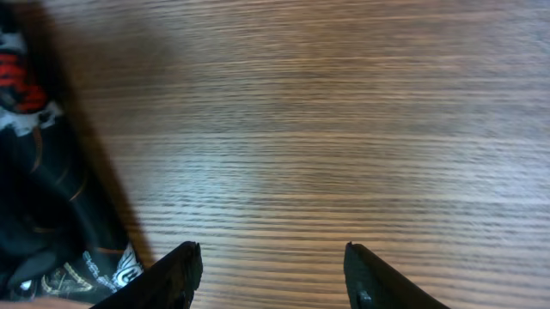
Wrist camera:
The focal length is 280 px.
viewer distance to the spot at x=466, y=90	11.1 cm.
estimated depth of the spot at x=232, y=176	14.8 cm.
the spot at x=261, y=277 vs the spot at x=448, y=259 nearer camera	The spot at x=448, y=259.
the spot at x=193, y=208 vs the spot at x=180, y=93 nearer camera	The spot at x=180, y=93.
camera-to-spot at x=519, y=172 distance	12.1 cm.
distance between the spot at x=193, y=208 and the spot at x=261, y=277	6.4 cm.
